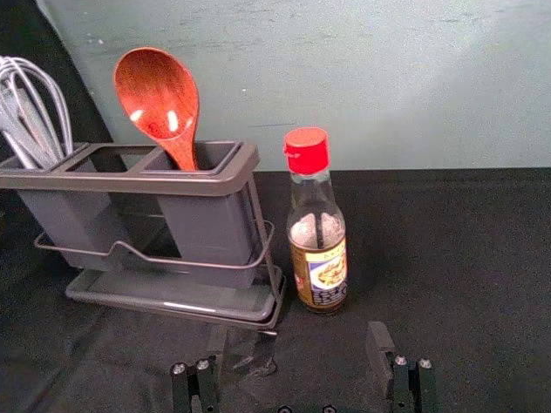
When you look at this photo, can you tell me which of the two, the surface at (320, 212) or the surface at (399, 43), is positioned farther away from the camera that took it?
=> The surface at (399, 43).
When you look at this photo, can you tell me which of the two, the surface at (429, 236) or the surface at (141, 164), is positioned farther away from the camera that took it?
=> The surface at (429, 236).
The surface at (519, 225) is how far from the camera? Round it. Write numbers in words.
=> Thirty-seven centimetres.
